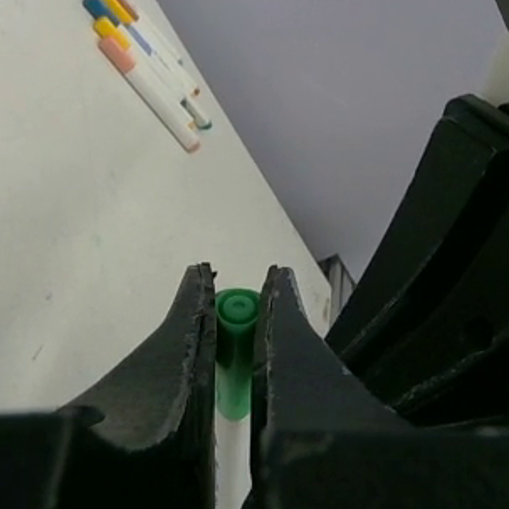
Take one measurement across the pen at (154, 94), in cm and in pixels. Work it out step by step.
Real size ≈ 12.0 cm
Endpoints: (106, 37), (199, 147)
Size in pixels = √((199 − 106)² + (147 − 37)²) = 144 px
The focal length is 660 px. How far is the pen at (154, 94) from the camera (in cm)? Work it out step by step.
Distance = focal length × real size ÷ size in pixels = 660 × 12.0 ÷ 144 = 55.0 cm
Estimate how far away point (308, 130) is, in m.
0.728
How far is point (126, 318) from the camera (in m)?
0.390
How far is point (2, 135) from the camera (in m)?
0.355
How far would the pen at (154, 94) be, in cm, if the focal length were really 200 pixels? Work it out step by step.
Distance = focal length × real size ÷ size in pixels = 200 × 12.0 ÷ 144 = 16.7 cm
